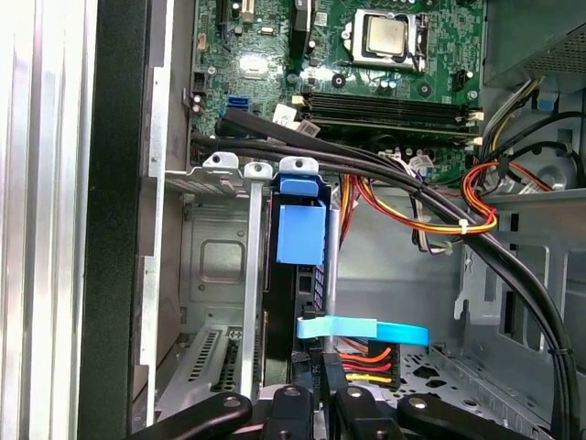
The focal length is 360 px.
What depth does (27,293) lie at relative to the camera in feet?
0.989

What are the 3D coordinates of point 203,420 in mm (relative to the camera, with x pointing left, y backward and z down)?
(24, -95, 52)

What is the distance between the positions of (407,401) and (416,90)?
0.272 meters

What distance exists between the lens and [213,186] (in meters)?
0.226

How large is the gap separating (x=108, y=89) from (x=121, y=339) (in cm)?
9.6

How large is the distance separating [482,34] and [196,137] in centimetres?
26.3

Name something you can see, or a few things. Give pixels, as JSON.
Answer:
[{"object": "blue data cable", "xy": [362, 331]}]

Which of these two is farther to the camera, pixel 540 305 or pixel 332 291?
pixel 540 305

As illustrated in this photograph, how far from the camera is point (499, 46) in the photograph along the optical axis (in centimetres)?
30.4

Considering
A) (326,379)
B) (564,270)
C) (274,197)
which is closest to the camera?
(326,379)

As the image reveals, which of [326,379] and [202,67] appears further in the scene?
[202,67]

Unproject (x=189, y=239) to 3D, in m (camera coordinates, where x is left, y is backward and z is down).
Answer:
(0.087, -0.305, 0.013)

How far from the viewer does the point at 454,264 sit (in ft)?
1.083

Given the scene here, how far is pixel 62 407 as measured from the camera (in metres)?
0.305

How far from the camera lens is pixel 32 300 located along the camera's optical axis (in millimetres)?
302

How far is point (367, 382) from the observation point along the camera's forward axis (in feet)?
0.585

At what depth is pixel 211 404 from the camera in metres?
0.103
